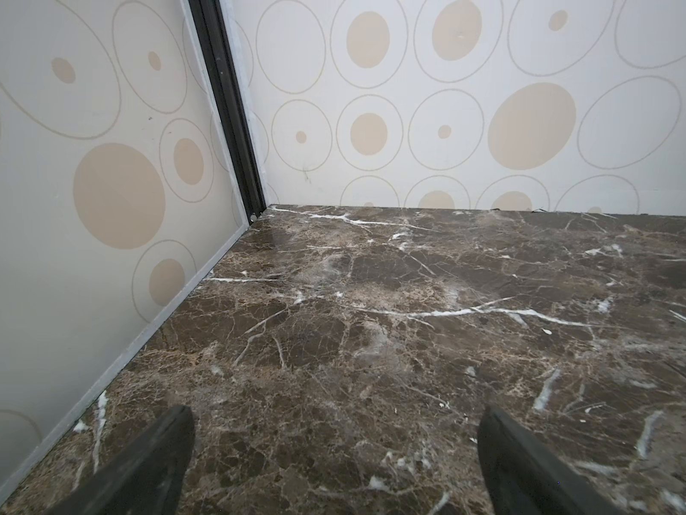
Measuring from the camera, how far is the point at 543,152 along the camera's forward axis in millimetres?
417

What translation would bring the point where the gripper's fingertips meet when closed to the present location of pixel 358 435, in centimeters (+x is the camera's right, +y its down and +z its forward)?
(1.4, 6.1, 10.0)

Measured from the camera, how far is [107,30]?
0.278 metres

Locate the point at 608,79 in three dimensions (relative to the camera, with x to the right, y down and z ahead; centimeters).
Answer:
(32.7, -20.5, 36.3)

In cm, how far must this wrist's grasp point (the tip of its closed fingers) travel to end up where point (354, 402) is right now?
12.9

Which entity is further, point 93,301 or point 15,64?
point 93,301

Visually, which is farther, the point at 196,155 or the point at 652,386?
the point at 196,155

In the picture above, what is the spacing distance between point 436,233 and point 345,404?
0.251 metres

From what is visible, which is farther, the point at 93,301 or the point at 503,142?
the point at 503,142

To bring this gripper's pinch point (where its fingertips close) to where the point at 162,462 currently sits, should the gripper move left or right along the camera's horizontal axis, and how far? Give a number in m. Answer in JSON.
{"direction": "left", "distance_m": 0.045}

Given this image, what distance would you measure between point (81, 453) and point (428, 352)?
0.866 ft

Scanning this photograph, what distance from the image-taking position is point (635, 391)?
20.6 centimetres

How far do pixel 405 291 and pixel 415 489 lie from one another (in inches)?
6.51

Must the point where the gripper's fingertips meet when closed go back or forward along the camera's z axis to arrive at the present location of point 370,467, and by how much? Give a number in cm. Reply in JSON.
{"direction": "forward", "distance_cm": 8.5}

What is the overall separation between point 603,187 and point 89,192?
2.096 feet

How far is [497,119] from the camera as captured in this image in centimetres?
40.8

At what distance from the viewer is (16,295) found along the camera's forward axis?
222 millimetres

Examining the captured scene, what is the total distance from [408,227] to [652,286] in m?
0.249

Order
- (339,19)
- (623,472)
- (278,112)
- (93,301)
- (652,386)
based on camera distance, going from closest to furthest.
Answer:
(623,472) < (652,386) < (93,301) < (339,19) < (278,112)

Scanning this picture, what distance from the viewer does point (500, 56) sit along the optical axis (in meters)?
0.371

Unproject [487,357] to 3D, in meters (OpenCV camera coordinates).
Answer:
(0.116, 0.075, 0.235)

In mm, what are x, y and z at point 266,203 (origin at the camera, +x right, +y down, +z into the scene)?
(-146, -95, 543)

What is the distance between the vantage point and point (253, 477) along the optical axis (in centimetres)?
17.9

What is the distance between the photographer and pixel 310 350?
0.824 ft

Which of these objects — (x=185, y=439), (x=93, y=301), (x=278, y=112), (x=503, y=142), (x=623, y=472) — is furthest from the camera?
(x=278, y=112)

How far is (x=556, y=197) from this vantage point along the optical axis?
1.448 ft

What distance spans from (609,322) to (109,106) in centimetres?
50.7
